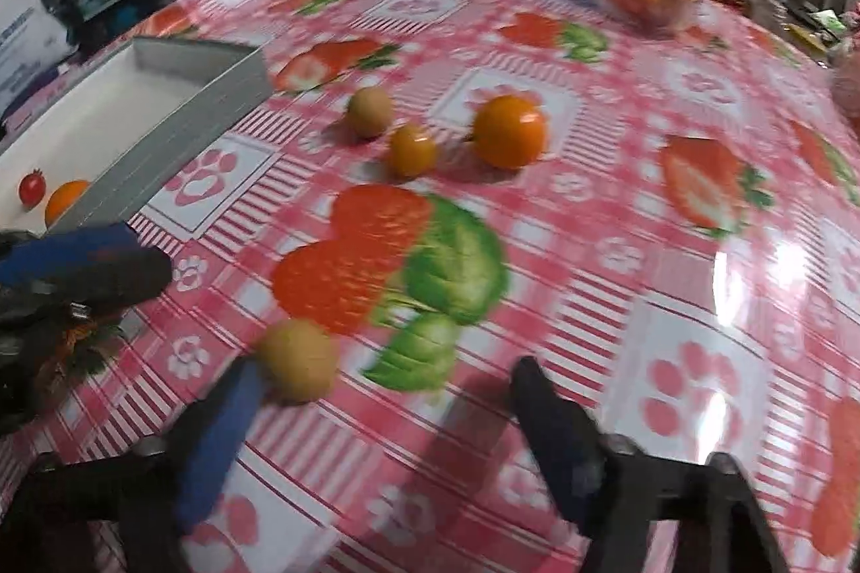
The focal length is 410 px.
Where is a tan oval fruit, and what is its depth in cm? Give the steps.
Location: (295, 350)
Opposite edges: (281, 320), (321, 397)
Size in the image = √((321 - 281)² + (397 - 320)²) = 87 px
Actual size ≈ 2.8 cm
Depth = focal length × actual size / size in the image = 410 × 2.8 / 87 = 13.2 cm
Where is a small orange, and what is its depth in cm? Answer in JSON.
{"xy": [508, 124], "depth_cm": 15.9}
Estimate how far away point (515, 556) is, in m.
0.091
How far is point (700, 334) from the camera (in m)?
0.119
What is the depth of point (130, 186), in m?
0.188
